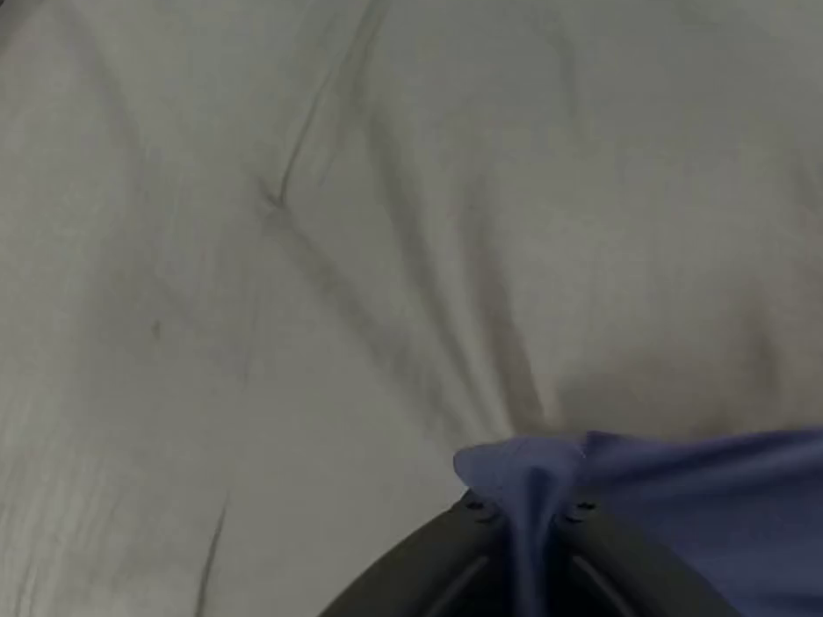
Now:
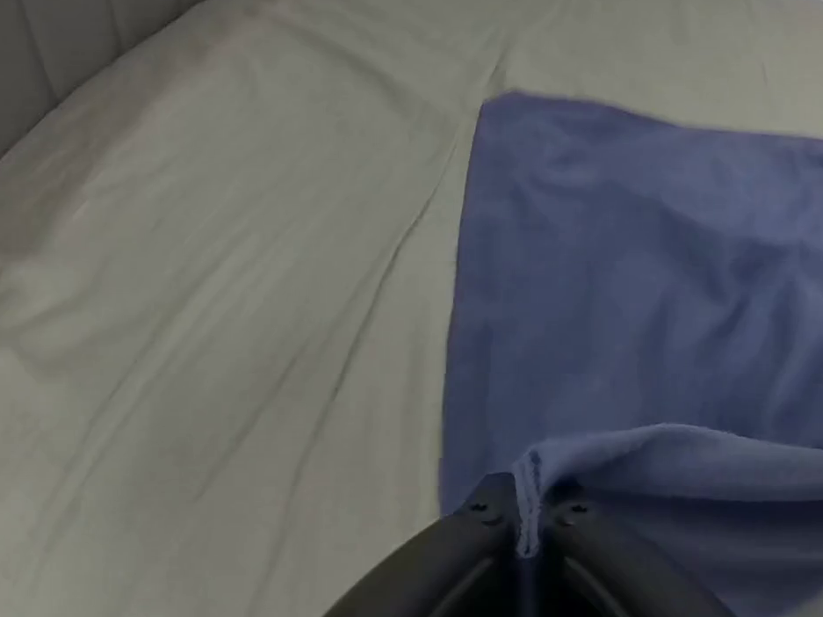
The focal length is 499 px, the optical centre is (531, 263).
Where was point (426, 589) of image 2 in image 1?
on the gripper
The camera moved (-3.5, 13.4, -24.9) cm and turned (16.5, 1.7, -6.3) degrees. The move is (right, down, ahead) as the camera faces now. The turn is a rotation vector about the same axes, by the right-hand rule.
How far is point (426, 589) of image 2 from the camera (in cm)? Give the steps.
Match in image 1: it moves with the camera, so can't triangulate
Depth ≈ 6.6 cm
